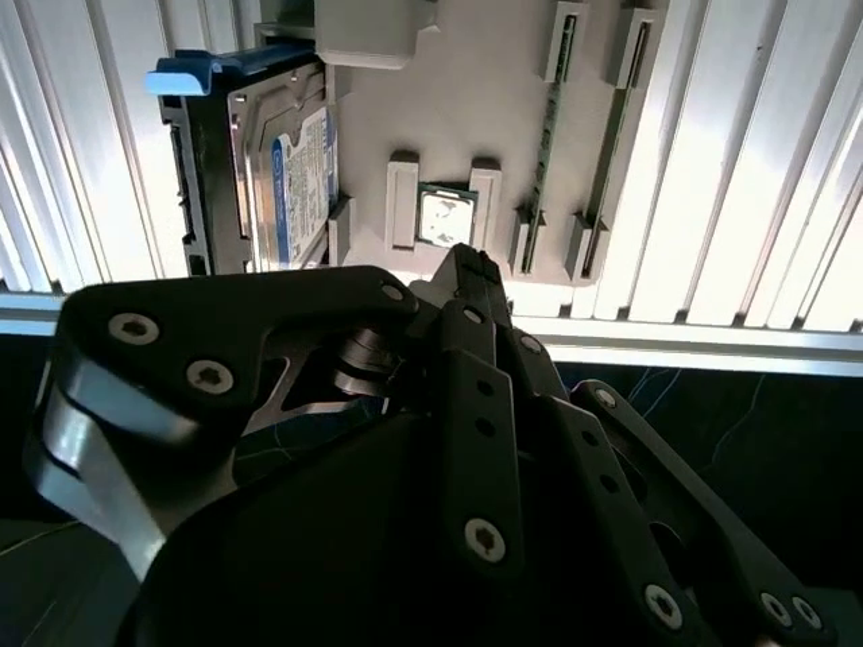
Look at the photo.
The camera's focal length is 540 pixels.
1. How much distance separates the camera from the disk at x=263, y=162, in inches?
7.4 inches.
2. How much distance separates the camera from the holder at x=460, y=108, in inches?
11.6 inches.
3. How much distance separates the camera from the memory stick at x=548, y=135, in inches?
11.2 inches.
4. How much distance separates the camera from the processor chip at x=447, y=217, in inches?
12.6 inches.
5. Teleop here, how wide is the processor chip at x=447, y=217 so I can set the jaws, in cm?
3.3 centimeters.
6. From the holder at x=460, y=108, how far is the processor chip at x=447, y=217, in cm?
6.2 centimeters.
